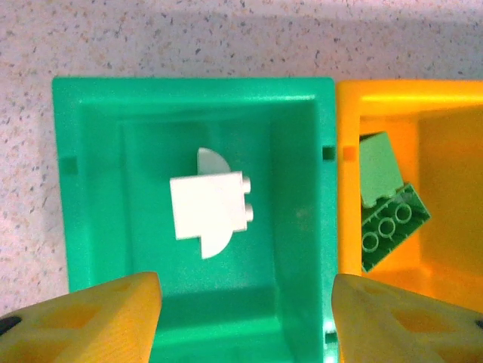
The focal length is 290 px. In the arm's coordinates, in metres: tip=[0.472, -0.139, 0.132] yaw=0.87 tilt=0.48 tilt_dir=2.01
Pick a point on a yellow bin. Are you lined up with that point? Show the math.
Yellow bin: pixel (432, 119)
Going straight down, the gripper lands at: (217, 235)
Offset right in the image ~ 0.162 m
Offset up in the image ~ 0.075 m
Image right, in the arm's axes = (cos(yaw), sin(yaw)) = (cos(0.87), sin(0.87)) = (0.645, 0.764)
Image up, in the arm's axes = (-sin(yaw), cos(yaw)) = (-0.764, 0.645)
Move = offset right * image right + offset up * image up = 0.162 * (0.645, 0.764) + 0.075 * (-0.764, 0.645) = (0.047, 0.172) m
Goal = tip + move = (0.472, -0.139) + (0.047, 0.172) = (0.519, 0.033) m
Distance to move = sqrt(0.047**2 + 0.172**2) = 0.178 m
Lined up (within 0.02 m)? 0.178 >= 0.02, so no
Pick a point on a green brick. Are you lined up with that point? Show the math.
Green brick: pixel (395, 218)
Going straight down, the gripper lands at: (217, 235)
Offset right in the image ~ 0.127 m
Offset up in the image ~ 0.003 m
Image right, in the arm's axes = (cos(yaw), sin(yaw)) = (cos(0.87), sin(0.87)) = (0.645, 0.764)
Image up, in the arm's axes = (-sin(yaw), cos(yaw)) = (-0.764, 0.645)
Move = offset right * image right + offset up * image up = 0.127 * (0.645, 0.764) + 0.003 * (-0.764, 0.645) = (0.080, 0.099) m
Goal = tip + move = (0.472, -0.139) + (0.080, 0.099) = (0.552, -0.040) m
Distance to move = sqrt(0.080**2 + 0.099**2) = 0.127 m
Lined up (within 0.02 m)? 0.127 >= 0.02, so no
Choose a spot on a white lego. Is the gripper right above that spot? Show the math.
White lego: pixel (210, 209)
Going straight down, the gripper lands at: (217, 235)
Offset right in the image ~ -0.005 m
Offset up in the image ~ 0.017 m
Image right, in the arm's axes = (cos(yaw), sin(yaw)) = (cos(0.87), sin(0.87)) = (0.645, 0.764)
Image up, in the arm's axes = (-sin(yaw), cos(yaw)) = (-0.764, 0.645)
Move = offset right * image right + offset up * image up = -0.005 * (0.645, 0.764) + 0.017 * (-0.764, 0.645) = (-0.016, 0.007) m
Goal = tip + move = (0.472, -0.139) + (-0.016, 0.007) = (0.456, -0.132) m
Distance to move = sqrt((-0.016)**2 + 0.007**2) = 0.017 m
Lined up (within 0.02 m)? 0.017 < 0.02, so yes
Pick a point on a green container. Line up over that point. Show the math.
Green container: pixel (252, 302)
Going straight down, the gripper lands at: (217, 235)
Offset right in the image ~ 0.030 m
Offset up in the image ~ -0.059 m
Image right, in the arm's axes = (cos(yaw), sin(yaw)) = (cos(0.87), sin(0.87)) = (0.645, 0.764)
Image up, in the arm's axes = (-sin(yaw), cos(yaw)) = (-0.764, 0.645)
Move = offset right * image right + offset up * image up = 0.030 * (0.645, 0.764) + (-0.059) * (-0.764, 0.645) = (0.064, -0.015) m
Goal = tip + move = (0.472, -0.139) + (0.064, -0.015) = (0.536, -0.154) m
Distance to move = sqrt(0.064**2 + (-0.015)**2) = 0.066 m
Lined up before the move (within 0.02 m)? 0.066 >= 0.02, so no
